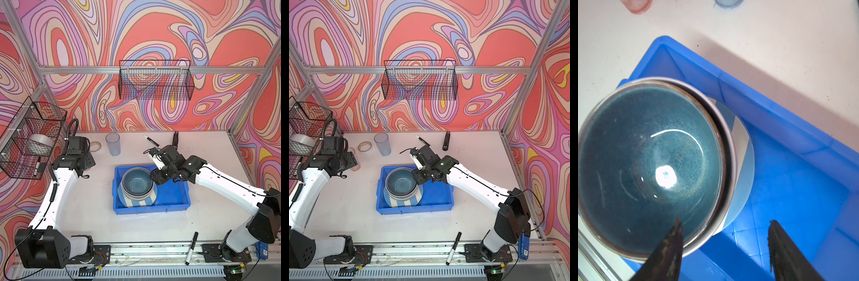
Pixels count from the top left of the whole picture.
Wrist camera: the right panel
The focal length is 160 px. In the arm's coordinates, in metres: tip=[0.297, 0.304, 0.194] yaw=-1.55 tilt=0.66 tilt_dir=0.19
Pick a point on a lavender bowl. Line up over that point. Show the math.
Lavender bowl: at (732, 150)
Spot straight below the gripper: (729, 214)
Gap right in the image ≈ 0.003 m
Gap up in the image ≈ 0.047 m
Image right, in the arm's axes = (cos(yaw), sin(yaw)) = (cos(-1.55), sin(-1.55)) = (0.021, -1.000)
Image up, in the arm's axes = (-sin(yaw), cos(yaw)) = (1.000, 0.021)
Move = gap right * image right + gap up * image up = 0.003 * (0.021, -1.000) + 0.047 * (1.000, 0.021) = (0.047, -0.002) m
Goal = tip + move = (0.297, 0.304) + (0.047, -0.002) = (0.344, 0.302) m
Length of the move = sqrt(0.047^2 + (-0.002)^2) = 0.047 m
Lined up before the move (within 0.02 m)? 0.047 >= 0.02, so no
